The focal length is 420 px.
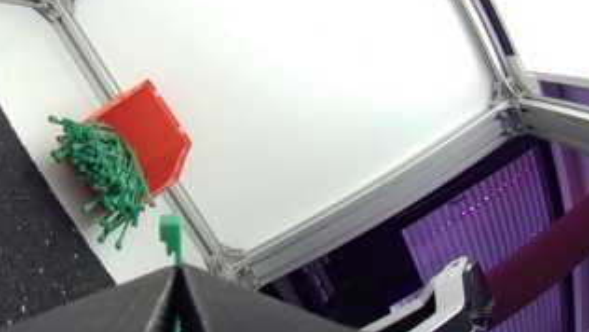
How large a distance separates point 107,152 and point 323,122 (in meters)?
0.487

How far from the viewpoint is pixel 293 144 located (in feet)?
2.845

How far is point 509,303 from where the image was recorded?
2.193 m

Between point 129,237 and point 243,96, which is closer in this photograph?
point 129,237

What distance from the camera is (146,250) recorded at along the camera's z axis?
0.639 metres

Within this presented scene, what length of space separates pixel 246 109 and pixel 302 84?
0.123 metres

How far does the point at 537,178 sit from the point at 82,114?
9.874 ft

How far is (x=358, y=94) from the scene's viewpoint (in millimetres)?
854

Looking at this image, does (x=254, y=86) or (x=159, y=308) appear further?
(x=254, y=86)

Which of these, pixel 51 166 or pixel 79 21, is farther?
pixel 79 21

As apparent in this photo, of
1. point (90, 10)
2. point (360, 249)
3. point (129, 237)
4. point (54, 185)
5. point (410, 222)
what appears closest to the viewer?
point (54, 185)

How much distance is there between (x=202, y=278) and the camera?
8.8 centimetres

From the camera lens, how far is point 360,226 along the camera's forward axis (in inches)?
34.88

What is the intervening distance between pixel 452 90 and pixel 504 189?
2.211 meters

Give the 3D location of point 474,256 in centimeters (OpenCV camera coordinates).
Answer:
(133.1, 62.7, 282.7)

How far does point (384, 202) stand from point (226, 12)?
1.643 feet

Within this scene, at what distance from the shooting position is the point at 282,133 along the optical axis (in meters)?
0.859

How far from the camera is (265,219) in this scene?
2.961 feet

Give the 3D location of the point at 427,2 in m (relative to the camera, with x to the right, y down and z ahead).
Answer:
(0.298, -0.332, 0.820)

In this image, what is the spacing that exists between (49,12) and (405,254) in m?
1.957

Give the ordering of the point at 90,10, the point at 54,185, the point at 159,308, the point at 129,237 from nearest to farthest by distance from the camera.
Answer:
the point at 159,308, the point at 54,185, the point at 129,237, the point at 90,10

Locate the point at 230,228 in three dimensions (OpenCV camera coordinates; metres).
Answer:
(-0.137, 0.135, 0.901)

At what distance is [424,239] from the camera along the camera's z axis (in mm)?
2778
